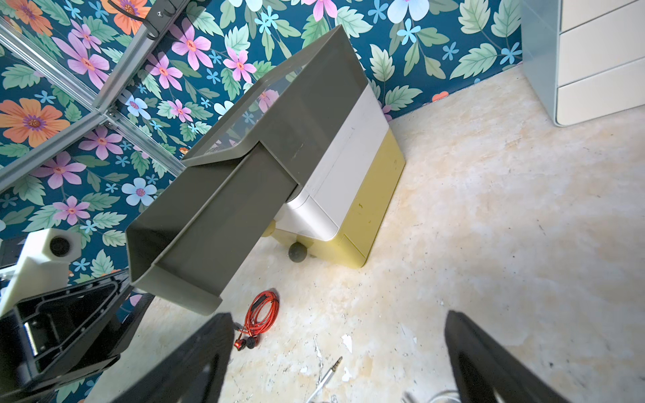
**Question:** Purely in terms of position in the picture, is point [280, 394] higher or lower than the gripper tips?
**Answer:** Point [280, 394] is lower in the picture.

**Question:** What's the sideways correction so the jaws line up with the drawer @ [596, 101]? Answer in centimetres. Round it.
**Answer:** To line the gripper up with the drawer @ [596, 101], it needs to move 29cm to the right.

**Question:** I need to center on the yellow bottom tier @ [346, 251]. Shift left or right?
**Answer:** To grasp the yellow bottom tier @ [346, 251], the jaws have to slide right.

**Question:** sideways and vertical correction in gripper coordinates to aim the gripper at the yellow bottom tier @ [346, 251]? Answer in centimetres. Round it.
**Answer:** To center the yellow bottom tier @ [346, 251] on the tool axis, the gripper moves 1cm to the right and 10cm down.

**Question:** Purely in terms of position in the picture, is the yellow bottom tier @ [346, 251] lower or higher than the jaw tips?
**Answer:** In the picture, the yellow bottom tier @ [346, 251] appears higher than the jaw tips.

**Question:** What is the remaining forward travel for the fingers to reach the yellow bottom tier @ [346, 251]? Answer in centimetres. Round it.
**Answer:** Ignoring sideways offset, the yellow bottom tier @ [346, 251] is ahead of the fingertips along the gripper's pointing direction by 16cm.

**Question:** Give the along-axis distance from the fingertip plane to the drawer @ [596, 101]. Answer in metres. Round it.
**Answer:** The axial distance from the jaws to the drawer @ [596, 101] is 0.20m.

